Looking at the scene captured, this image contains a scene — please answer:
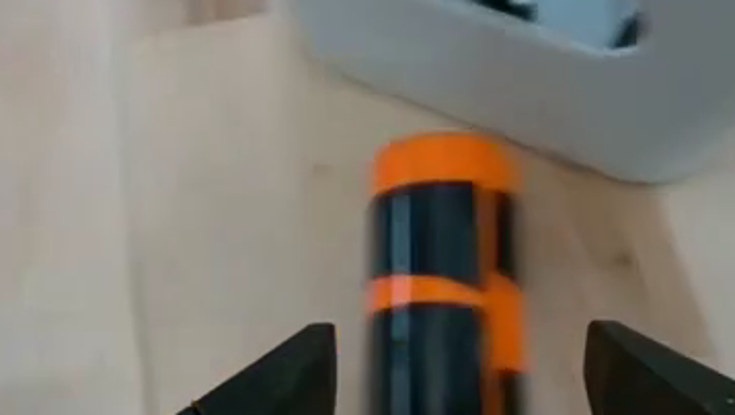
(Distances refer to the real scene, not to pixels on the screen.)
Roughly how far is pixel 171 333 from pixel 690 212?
13.3 cm

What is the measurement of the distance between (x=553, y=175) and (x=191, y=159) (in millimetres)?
96

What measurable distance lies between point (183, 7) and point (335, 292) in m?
0.099

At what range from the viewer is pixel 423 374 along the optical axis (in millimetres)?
123

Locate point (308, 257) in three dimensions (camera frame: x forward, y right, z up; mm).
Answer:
(168, -14, -13)

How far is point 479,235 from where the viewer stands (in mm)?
133

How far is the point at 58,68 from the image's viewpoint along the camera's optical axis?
19.5cm

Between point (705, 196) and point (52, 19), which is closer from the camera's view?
point (705, 196)

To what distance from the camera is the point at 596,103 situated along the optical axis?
0.456 feet

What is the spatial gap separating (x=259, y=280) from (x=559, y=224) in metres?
0.077

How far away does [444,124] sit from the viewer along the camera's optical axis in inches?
7.09

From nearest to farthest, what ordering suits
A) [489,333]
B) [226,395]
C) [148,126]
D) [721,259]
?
[226,395] → [489,333] → [721,259] → [148,126]

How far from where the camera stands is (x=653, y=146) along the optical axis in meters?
0.148

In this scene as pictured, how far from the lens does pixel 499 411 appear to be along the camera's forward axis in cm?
12.1

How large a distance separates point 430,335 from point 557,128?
2.45 inches

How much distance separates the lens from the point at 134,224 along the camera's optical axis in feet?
0.573

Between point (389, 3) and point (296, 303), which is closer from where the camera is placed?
point (389, 3)

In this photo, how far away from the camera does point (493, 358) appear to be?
0.409 ft

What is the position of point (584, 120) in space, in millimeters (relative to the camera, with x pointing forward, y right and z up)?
(148, 49, 20)

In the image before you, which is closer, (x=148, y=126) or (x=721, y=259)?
(x=721, y=259)

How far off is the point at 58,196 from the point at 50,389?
0.050m

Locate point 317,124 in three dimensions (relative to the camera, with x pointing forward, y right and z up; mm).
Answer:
(183, -13, 22)

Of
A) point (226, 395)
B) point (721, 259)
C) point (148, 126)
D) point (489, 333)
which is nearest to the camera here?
point (226, 395)
